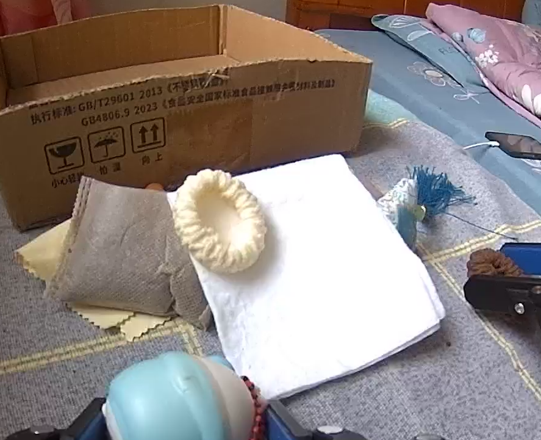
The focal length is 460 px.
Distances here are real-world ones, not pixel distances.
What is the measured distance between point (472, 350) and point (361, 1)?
1.235 meters

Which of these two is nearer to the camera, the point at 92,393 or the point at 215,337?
the point at 92,393

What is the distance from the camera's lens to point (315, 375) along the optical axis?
0.583ft

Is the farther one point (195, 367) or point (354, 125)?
point (354, 125)

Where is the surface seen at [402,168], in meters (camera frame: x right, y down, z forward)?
(0.102, -0.042, 0.341)

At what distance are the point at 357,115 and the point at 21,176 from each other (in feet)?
0.738

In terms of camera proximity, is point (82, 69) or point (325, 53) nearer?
point (325, 53)

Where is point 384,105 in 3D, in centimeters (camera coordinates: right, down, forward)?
(11.7, -11.7, 44.3)

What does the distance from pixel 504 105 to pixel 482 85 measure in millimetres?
99

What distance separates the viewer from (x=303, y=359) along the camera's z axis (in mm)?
181

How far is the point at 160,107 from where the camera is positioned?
0.786ft

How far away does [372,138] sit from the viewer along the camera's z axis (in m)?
0.377

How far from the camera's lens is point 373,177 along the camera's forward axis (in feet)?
1.077

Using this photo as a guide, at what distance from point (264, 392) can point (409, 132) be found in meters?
0.297

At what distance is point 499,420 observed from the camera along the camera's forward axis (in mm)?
174

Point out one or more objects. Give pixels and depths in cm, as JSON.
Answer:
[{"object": "cardboard box", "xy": [169, 118], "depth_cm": 24.6}]

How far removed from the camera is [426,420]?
0.172 meters

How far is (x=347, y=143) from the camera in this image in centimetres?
33.1
